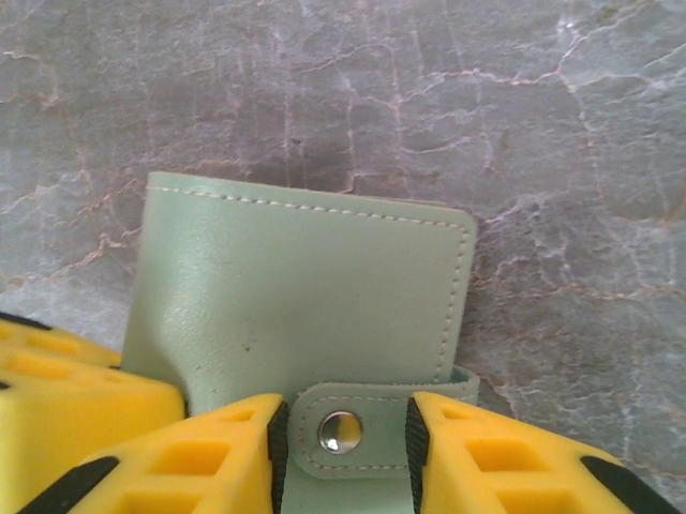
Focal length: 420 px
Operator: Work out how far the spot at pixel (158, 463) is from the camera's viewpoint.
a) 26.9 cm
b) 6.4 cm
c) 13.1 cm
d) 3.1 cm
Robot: b
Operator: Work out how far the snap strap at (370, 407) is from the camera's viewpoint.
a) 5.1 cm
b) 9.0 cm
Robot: b
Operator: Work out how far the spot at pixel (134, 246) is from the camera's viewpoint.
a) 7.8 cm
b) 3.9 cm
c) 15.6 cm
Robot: c
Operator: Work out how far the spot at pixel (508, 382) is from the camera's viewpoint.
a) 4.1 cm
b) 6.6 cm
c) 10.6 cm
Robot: c
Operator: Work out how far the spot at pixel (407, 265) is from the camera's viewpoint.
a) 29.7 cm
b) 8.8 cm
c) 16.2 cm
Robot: b
